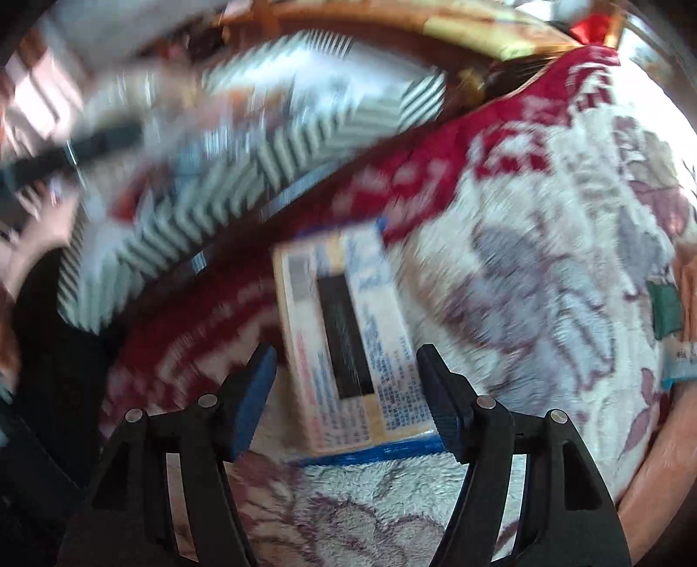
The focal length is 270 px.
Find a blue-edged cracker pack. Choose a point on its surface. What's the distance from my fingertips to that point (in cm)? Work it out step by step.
Where the fingertips would meet: at (347, 359), depth ≈ 12.9 cm
Blue-edged cracker pack: at (348, 336), depth ≈ 11.3 cm
Ahead = object depth − fingertip depth = 11.3 − 12.9 = -1.6 cm
Right of the fingertips ≈ 0.0 cm
Down from the fingertips ≈ -1.5 cm
Distance = √(ahead² + right² + down²) = √((-1.6)² + 0.0² + (-1.5)²) = 2.2 cm
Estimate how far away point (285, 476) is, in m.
0.109
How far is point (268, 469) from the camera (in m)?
0.111
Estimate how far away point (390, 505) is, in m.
0.097
